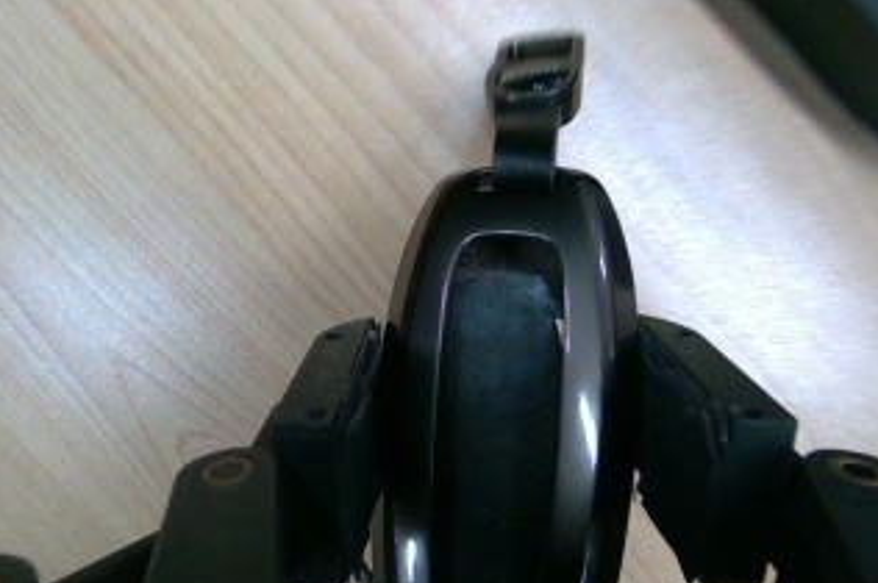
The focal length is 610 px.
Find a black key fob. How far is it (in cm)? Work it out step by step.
Position in the image: (504, 426)
Opposite edges: (386, 346), (633, 351)
Size in the image = √((633 − 386)² + (351 − 346)²) = 247 px
True size ≈ 3.8 cm
Depth = focal length × true size ÷ size in the image = 610 × 3.8 ÷ 247 = 9.4 cm
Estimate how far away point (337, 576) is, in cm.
7.6
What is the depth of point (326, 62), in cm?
16.3
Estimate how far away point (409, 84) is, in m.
0.163
